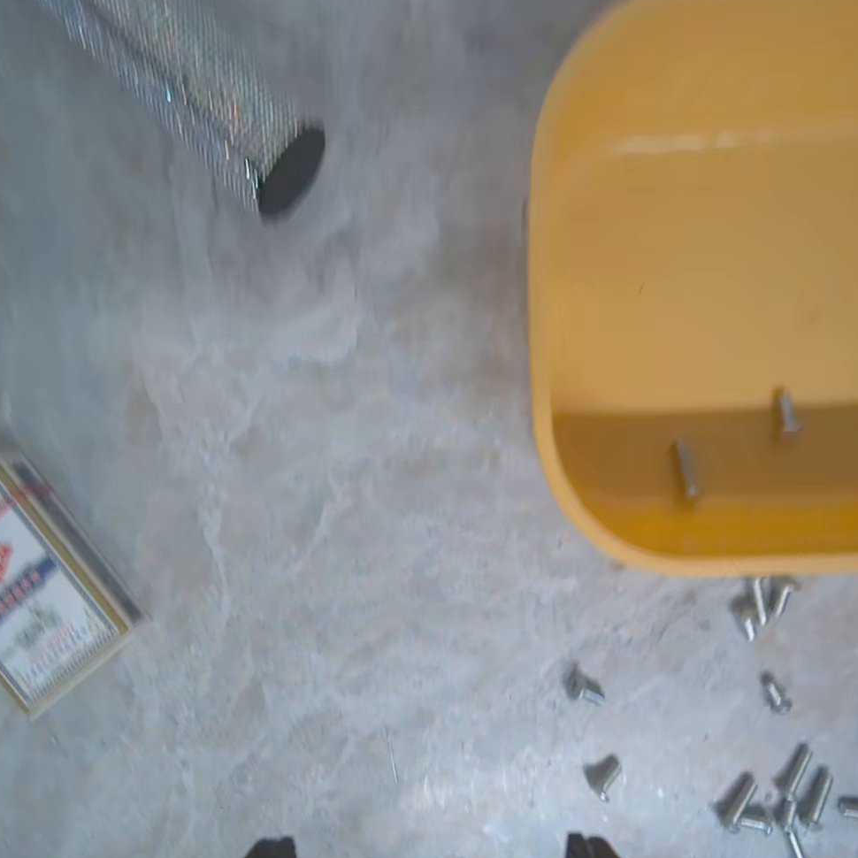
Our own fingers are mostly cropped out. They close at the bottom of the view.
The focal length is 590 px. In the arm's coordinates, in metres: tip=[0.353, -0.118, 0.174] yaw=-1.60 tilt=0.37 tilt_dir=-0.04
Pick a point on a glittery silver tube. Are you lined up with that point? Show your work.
Glittery silver tube: pixel (135, 20)
Spot straight below the gripper: (438, 597)
Error right in the image: about -0.099 m
Error up in the image: about 0.192 m
Image right, in the arm's axes = (cos(yaw), sin(yaw)) = (cos(-1.60), sin(-1.60)) = (-0.029, -1.000)
Image up, in the arm's axes = (-sin(yaw), cos(yaw)) = (1.000, -0.029)
Move = error right * image right + error up * image up = -0.099 * (-0.029, -1.000) + 0.192 * (1.000, -0.029) = (0.195, 0.093) m
Goal = tip + move = (0.353, -0.118) + (0.195, 0.093) = (0.548, -0.025) m
Length of the move = sqrt(0.195^2 + 0.093^2) = 0.216 m
Lined up (within 0.02 m)? 0.216 >= 0.02, so no
